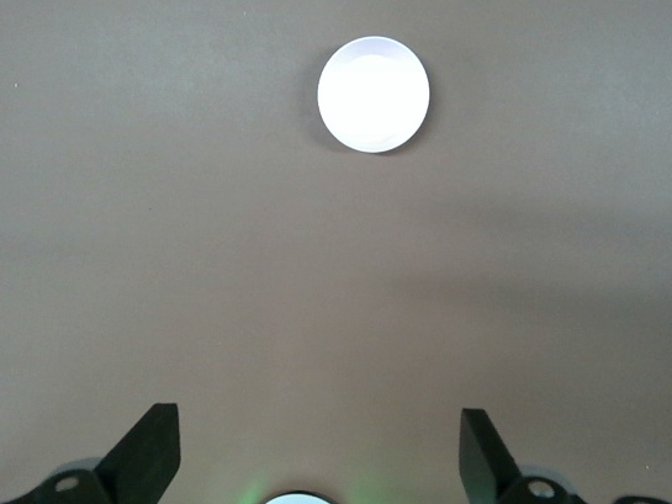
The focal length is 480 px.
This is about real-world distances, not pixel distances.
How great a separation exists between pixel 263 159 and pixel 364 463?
0.446 m

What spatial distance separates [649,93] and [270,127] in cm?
44.1

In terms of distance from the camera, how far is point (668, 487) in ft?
2.146

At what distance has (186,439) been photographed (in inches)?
27.00

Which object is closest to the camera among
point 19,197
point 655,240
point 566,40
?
point 566,40

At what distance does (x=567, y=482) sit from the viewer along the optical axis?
66.3cm

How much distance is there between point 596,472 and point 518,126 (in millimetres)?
495

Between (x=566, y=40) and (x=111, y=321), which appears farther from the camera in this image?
(x=111, y=321)

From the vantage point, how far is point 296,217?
597 millimetres

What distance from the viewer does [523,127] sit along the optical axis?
1.819 feet

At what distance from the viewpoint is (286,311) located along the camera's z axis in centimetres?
62.8

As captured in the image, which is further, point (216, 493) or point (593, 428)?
point (216, 493)

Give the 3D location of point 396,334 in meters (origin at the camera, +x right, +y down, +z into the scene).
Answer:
(0.080, 0.109, 0.627)

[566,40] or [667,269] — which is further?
[667,269]

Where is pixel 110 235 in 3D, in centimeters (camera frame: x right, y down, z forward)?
(-28.8, -2.0, 61.7)

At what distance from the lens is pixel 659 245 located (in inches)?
22.68

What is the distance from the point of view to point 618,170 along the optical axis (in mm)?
558

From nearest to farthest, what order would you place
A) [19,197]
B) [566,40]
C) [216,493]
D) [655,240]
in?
1. [566,40]
2. [655,240]
3. [19,197]
4. [216,493]

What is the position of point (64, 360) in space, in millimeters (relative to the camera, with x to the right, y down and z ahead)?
(-374, 150, 665)

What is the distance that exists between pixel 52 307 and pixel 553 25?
0.714m

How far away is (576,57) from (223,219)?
457 mm

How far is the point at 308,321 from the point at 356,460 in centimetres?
22.3

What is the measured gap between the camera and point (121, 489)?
0.118 m
